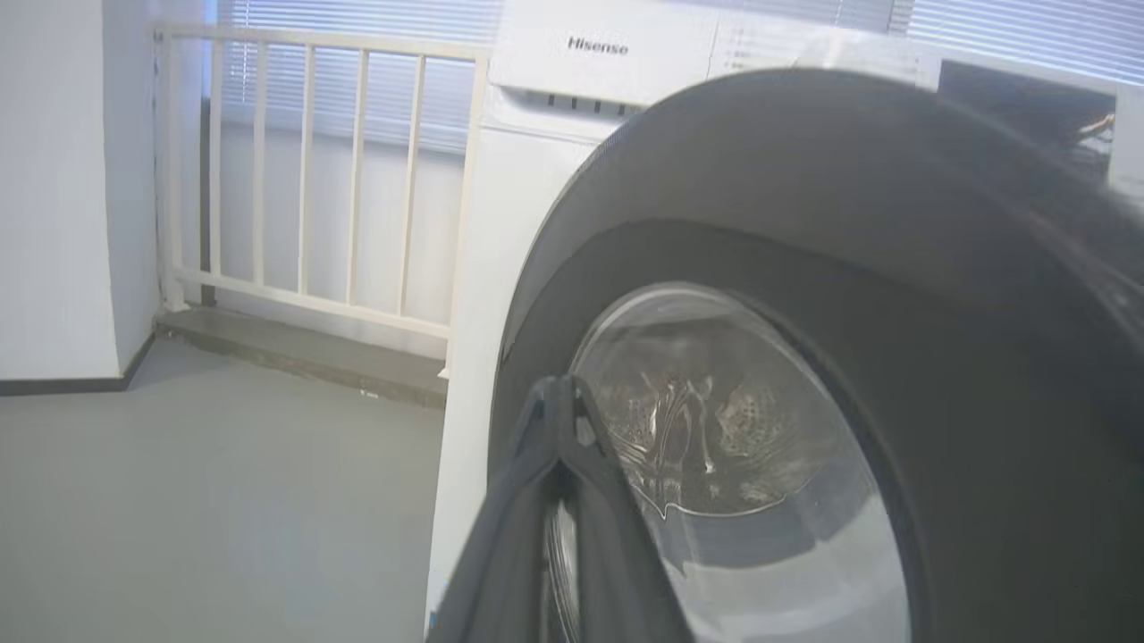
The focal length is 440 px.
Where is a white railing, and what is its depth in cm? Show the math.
Position in the image: (216, 34)
Endpoints: (289, 305), (324, 33)
Apparent size = √((324 - 289)² + (305 - 33)²) = 274 px
Physical size ≈ 79.1 cm
Distance from the camera = focal length × physical size / apparent size = 440 × 79.1 / 274 = 127.0 cm
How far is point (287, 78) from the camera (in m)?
1.241
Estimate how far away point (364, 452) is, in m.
1.041
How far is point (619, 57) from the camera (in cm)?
37.1
